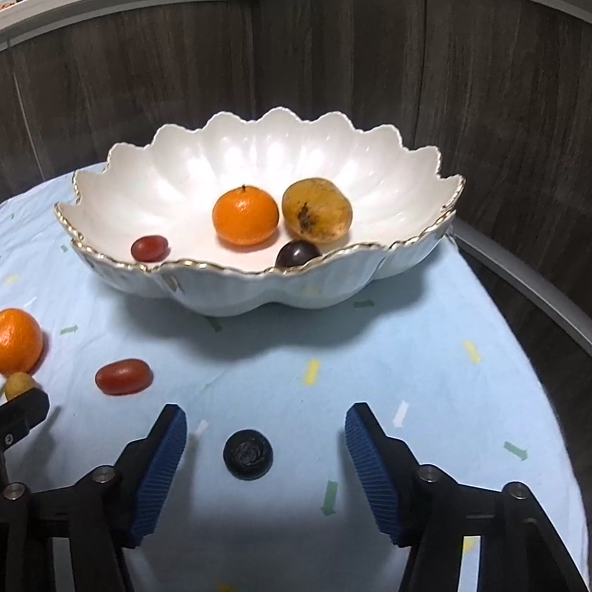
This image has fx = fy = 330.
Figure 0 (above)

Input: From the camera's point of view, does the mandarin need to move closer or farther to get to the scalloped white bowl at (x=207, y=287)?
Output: Closer.
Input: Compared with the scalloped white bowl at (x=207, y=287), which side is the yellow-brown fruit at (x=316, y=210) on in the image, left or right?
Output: Right.
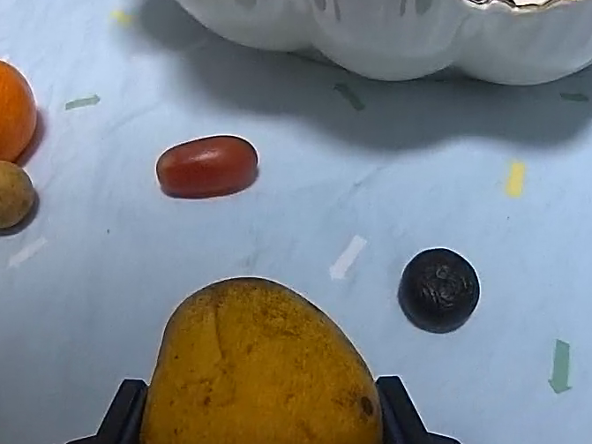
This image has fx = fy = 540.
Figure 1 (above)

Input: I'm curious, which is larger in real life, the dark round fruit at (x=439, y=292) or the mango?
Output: The mango.
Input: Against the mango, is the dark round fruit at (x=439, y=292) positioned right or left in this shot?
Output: Right.
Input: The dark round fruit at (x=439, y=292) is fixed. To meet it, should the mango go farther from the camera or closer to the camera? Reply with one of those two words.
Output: Farther.
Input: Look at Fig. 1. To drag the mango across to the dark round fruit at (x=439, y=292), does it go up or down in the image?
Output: Up.
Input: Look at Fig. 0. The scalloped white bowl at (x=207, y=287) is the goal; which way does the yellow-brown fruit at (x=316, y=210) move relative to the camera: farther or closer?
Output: Closer.
